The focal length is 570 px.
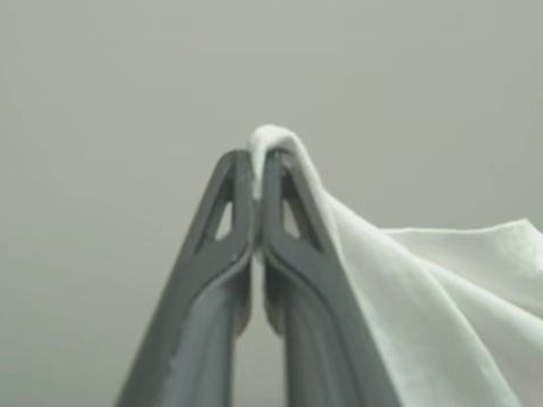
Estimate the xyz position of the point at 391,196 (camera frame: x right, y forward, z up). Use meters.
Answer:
(0.147, 0.710, 0.011)

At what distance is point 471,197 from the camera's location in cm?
74.2

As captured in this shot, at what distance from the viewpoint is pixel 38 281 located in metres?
0.624

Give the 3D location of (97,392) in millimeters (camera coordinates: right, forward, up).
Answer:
(-210, 691, -225)

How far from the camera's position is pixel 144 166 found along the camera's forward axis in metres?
0.612

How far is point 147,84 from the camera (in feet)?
1.906

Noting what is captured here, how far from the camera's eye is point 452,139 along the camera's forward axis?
27.80 inches

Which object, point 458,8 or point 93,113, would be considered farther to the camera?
point 458,8

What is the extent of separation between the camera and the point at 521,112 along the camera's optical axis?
0.720 m

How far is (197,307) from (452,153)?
0.687 metres

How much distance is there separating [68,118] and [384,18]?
1.205 feet

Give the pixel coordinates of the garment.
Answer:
[501, 356]

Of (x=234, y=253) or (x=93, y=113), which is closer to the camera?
(x=234, y=253)

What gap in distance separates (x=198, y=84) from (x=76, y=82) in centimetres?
12.8

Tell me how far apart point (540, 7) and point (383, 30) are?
8.14 inches

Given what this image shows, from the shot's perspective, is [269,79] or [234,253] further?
[269,79]

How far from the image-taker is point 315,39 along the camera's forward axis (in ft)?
2.011

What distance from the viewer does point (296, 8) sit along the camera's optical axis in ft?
1.951
